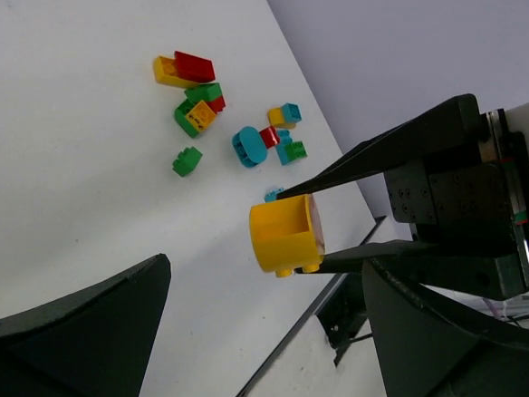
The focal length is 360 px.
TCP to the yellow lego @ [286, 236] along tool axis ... 25 mm
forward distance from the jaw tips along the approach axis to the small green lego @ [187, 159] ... 289 mm
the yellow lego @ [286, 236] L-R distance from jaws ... 10 mm right
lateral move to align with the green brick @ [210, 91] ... 102 mm left
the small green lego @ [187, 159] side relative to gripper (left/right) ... left
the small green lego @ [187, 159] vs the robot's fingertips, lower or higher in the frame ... higher
